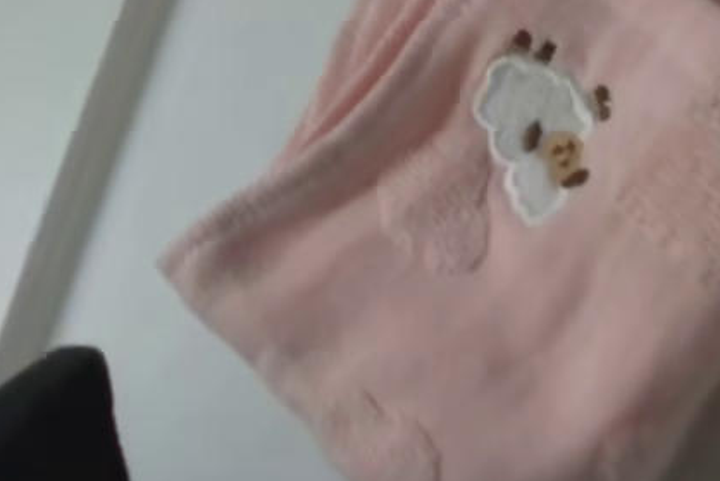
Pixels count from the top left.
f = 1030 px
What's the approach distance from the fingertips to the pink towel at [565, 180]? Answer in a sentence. In the gripper's forward direction, the gap from the tips to the pink towel at [565, 180] measures 8.5 centimetres.
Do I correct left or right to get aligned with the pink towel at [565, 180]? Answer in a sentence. With respect to the fingers, the pink towel at [565, 180] is located on the right.
